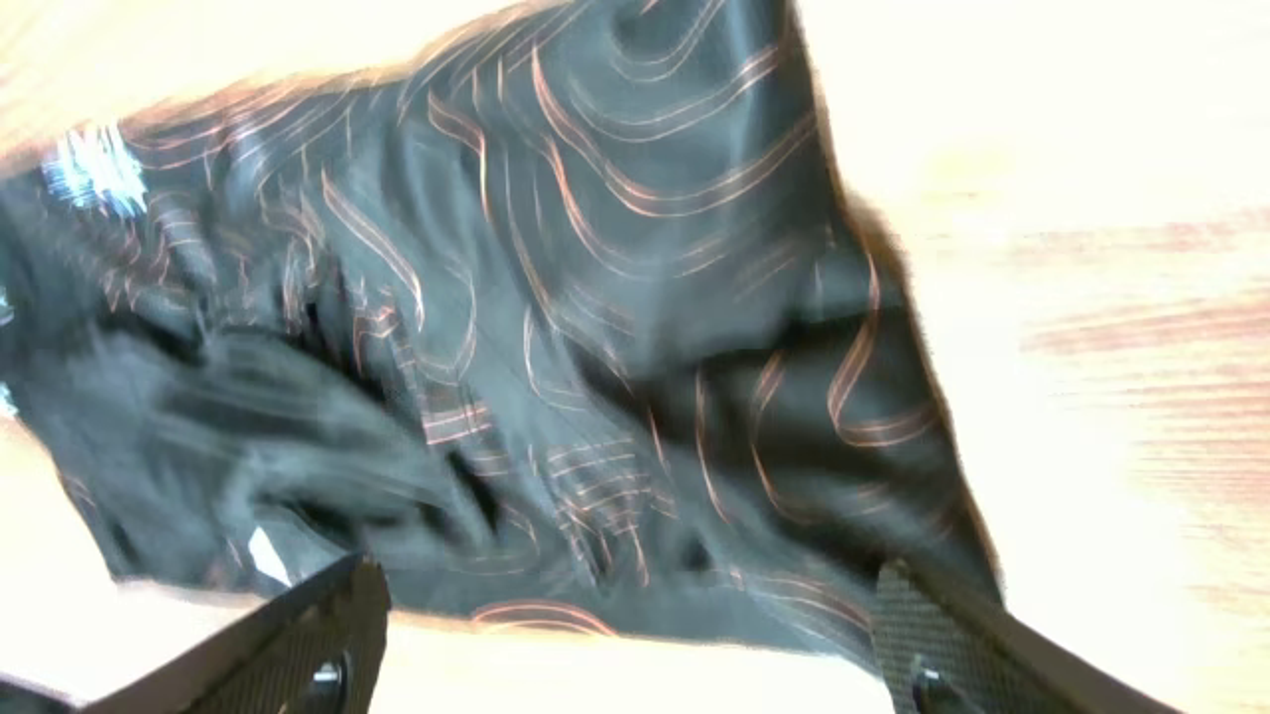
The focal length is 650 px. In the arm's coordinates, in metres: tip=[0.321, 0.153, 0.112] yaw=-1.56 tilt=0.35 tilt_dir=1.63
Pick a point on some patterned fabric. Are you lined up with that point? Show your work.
Patterned fabric: pixel (483, 334)
Going straight down, the gripper lands at: (762, 316)
Error right in the image ≈ -0.100 m
Error up in the image ≈ -0.022 m
Image right, in the arm's axes = (cos(yaw), sin(yaw)) = (cos(-1.56), sin(-1.56)) = (0.011, -1.000)
Image up, in the arm's axes = (-sin(yaw), cos(yaw)) = (1.000, 0.011)
Move = error right * image right + error up * image up = -0.100 * (0.011, -1.000) + (-0.022) * (1.000, 0.011) = (-0.023, 0.100) m
Target = tip + move = (0.321, 0.153) + (-0.023, 0.100) = (0.298, 0.253) m
Distance to move = sqrt((-0.023)^2 + 0.100^2) = 0.103 m
Lined up (within 0.02 m)? 0.103 >= 0.02, so no
